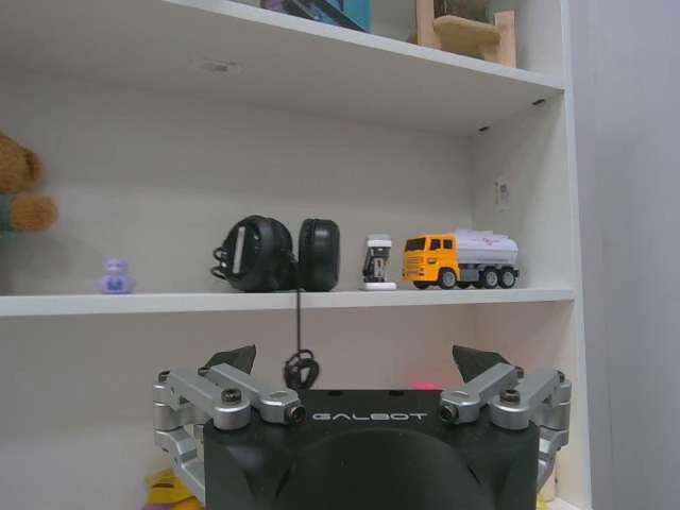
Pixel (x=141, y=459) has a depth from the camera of 634 millimeters.
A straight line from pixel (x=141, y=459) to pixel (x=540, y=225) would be 752 millimeters long.
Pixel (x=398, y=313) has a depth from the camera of 804 millimeters.
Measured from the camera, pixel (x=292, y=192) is 744 millimeters away.
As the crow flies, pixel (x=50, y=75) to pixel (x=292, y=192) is 403 millimeters.
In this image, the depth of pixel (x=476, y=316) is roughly 865 millimeters.
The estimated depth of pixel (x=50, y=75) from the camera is 614 millimeters.
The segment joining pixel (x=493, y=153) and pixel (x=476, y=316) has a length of 332 millimeters.
